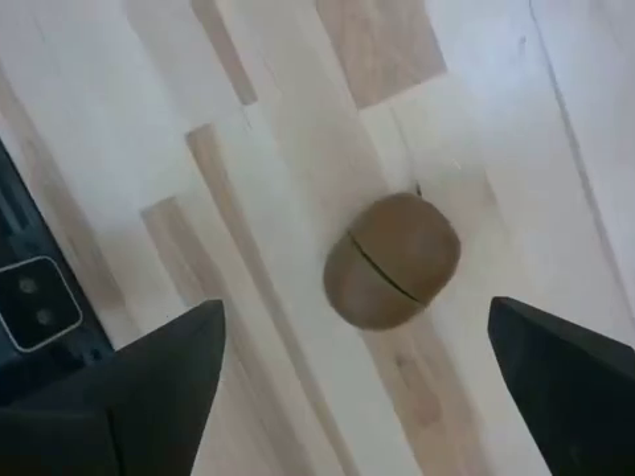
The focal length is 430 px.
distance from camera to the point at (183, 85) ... 21.8 centimeters
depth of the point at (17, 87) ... 22.9 centimeters
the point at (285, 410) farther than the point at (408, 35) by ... 5.0 centimeters
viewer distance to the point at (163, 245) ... 23.8 centimeters
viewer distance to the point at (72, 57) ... 22.2 centimeters
